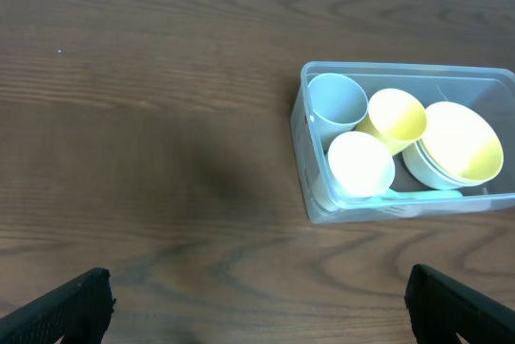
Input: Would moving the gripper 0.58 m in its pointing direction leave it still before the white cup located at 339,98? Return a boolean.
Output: false
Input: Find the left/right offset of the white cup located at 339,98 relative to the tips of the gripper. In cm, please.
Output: I'd say 10.9 cm right.
